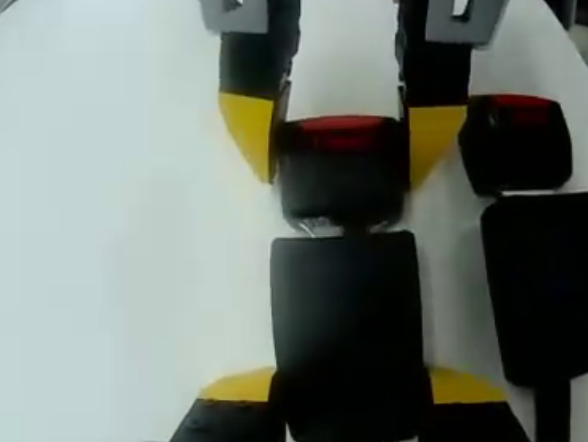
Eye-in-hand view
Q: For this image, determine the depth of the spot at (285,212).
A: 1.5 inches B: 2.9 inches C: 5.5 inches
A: C
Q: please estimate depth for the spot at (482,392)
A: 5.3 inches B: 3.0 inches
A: B
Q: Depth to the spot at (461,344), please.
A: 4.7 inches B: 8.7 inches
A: A
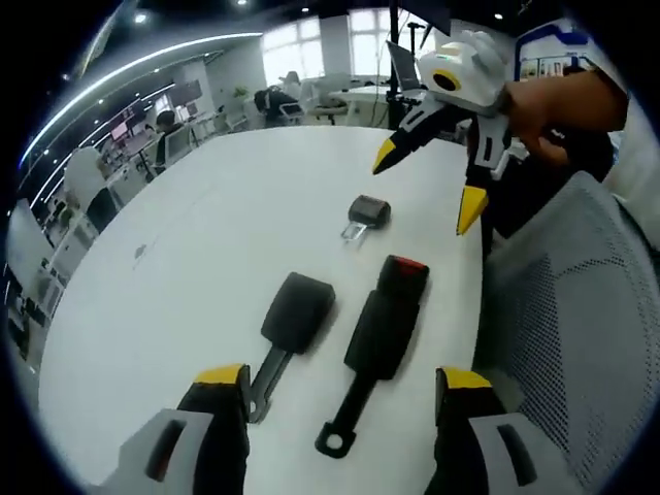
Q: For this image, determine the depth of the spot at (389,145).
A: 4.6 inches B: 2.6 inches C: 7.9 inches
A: C
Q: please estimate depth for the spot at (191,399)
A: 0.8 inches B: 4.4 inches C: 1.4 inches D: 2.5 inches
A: D
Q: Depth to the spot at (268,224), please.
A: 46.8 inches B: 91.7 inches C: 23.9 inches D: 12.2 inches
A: D
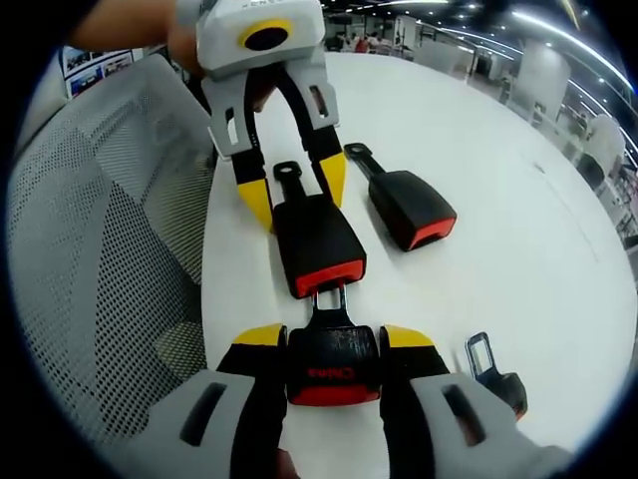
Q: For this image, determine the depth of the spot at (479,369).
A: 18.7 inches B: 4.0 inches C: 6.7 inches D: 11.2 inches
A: B
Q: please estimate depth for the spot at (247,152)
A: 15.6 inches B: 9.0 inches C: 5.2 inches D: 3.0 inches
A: C
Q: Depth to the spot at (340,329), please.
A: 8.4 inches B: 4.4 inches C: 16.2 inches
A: B
